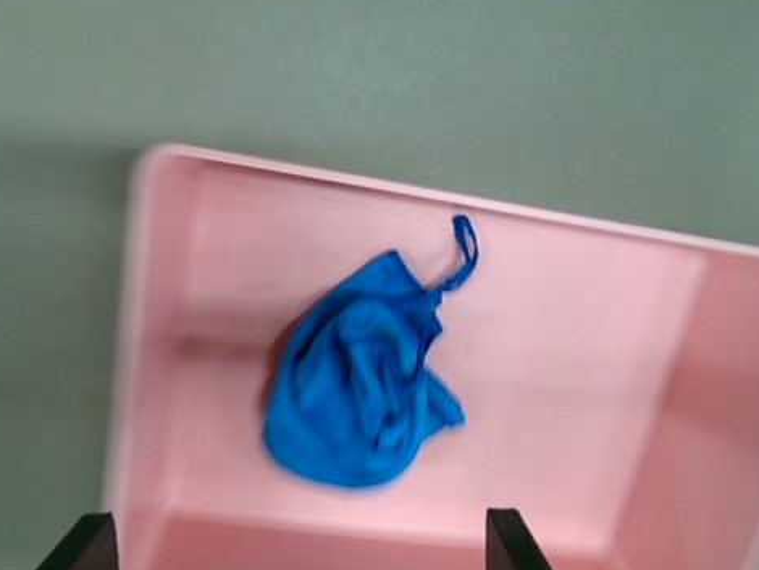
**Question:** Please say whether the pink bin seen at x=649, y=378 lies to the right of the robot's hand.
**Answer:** yes

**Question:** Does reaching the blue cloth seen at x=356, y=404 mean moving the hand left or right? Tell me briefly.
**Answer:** Right for the blue cloth.

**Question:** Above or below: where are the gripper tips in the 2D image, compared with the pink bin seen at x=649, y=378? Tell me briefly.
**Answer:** In the 2D image, the gripper tips are below the pink bin seen at x=649, y=378.

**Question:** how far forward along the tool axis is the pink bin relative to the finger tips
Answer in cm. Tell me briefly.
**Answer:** It's 21.5 cm.

